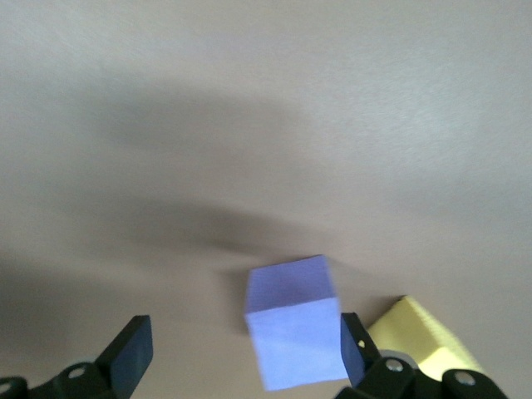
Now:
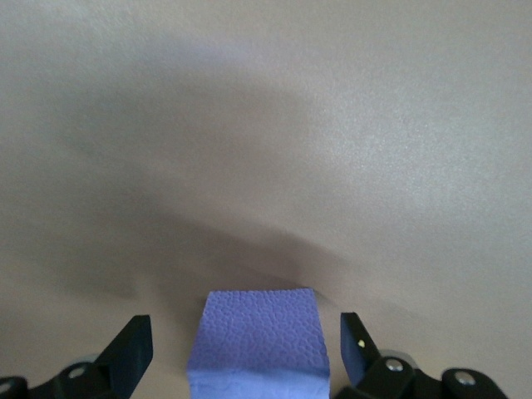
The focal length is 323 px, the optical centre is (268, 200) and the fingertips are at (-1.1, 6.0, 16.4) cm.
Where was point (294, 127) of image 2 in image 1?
[283, 135]
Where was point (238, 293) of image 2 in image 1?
[271, 266]
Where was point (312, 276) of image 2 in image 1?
[321, 247]
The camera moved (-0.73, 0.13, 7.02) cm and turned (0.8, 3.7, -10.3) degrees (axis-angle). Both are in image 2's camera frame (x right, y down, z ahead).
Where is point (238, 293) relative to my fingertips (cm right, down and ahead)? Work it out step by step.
Match in image 1: (271, 266)
Lens distortion: small
With the camera's turn undone = (271, 266) rotated by (-0.8, -3.7, 10.3) degrees = (238, 268)
Parallax in y = 268 − 293 = -25 px
Pixels from centre = 268 − 200 = 68 px
Depth = (focal length × move down − pixels from centre × move ahead) / parallax = (323 × 0.13 − 68 × 7.02) / (-25) = (41.99 − 477.36) / (-25) = -435.37 / (-25) = 17.4 cm
Right of the camera = (x − centre x) × depth / focal length = (238 − 268) × 17.4 / 323 = -1.6 cm
Down from the camera = (y − centre y) × depth / focal length = (293 − 200) × 17.4 / 323 = 5.0 cm
From the fingertips = (right, down, depth) − fingertips = (-1.6, 5.0, 17.4) − (-1.1, 6.0, 16.4) = (-0.5, -1.0, 1.0) cm
Between the fingers? maybe
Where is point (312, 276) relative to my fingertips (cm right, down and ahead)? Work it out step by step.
Match in image 1: (321, 247)
Lens distortion: small
With the camera's turn undone = (321, 247) rotated by (-0.8, -3.7, 10.3) degrees = (290, 258)
Parallax in x = 290 − 312 = -22 px
Pixels from centre = 290 − 268 = 22 px
Depth = (focal length × move right − pixels from centre × move ahead) / parallax = (323 × (-0.73) − 22 × 7.02) / (-22) = (-235.79 − 154.44) / (-22) = -390.23 / (-22) = 17.7 cm
Right of the camera = (x − centre x) × depth / focal length = (312 − 268) × 17.7 / 323 = 2.4 cm
Down from the camera = (y − centre y) × depth / focal length = (276 − 200) × 17.7 / 323 = 4.2 cm
From the fingertips = (right, down, depth) − fingertips = (2.4, 4.2, 17.7) − (-1.1, 6.0, 16.4) = (3.5, -1.8, 1.3) cm
Between the fingers? maybe
